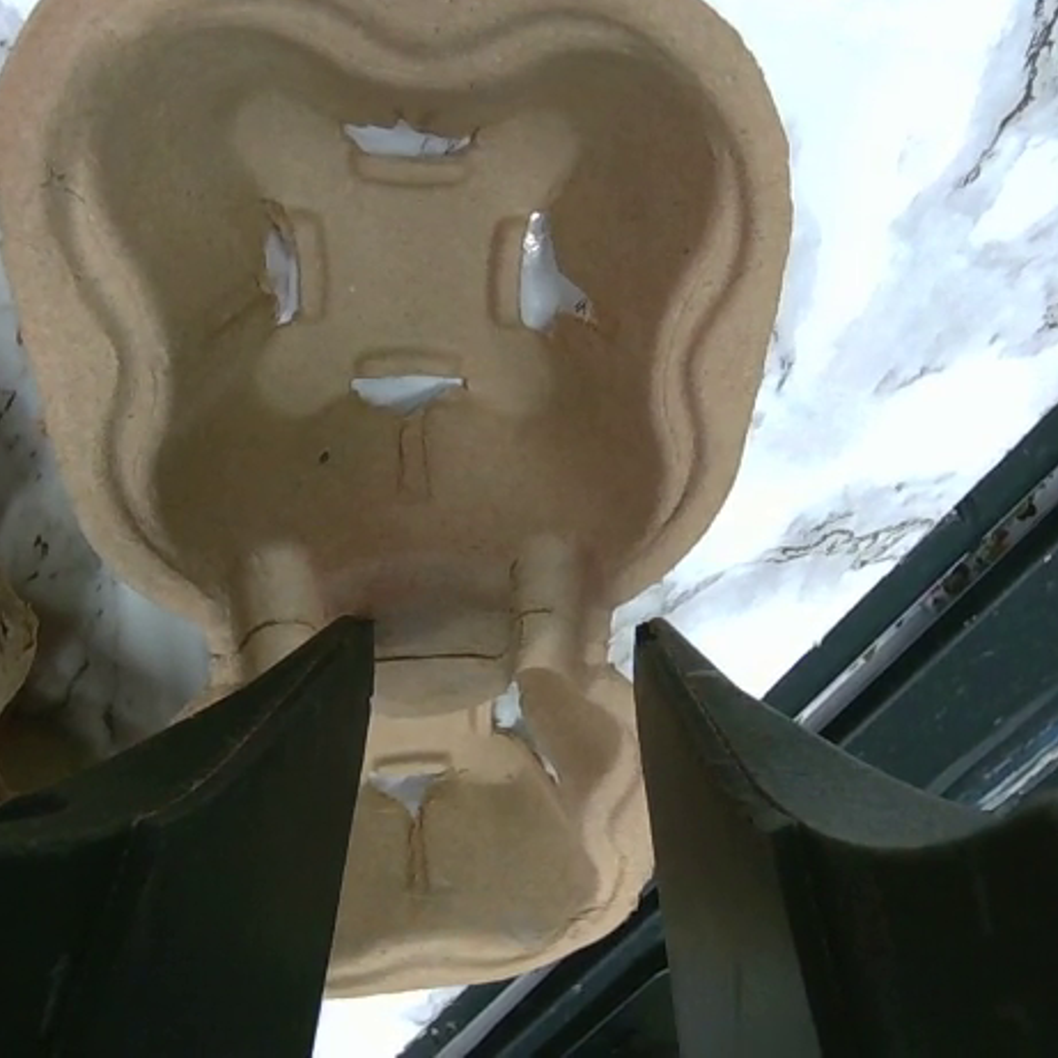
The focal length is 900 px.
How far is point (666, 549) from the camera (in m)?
0.148
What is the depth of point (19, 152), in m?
0.102
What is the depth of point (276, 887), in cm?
9.2
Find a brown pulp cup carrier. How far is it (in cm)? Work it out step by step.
Pixel: (294, 180)
Edges: (65, 476), (733, 476)
Size in the image = 733 - 65 = 668 px
Physical size: about 9.9 cm
Depth = focal length * physical size / size in the image = 900 * 9.9 / 668 = 13.3 cm
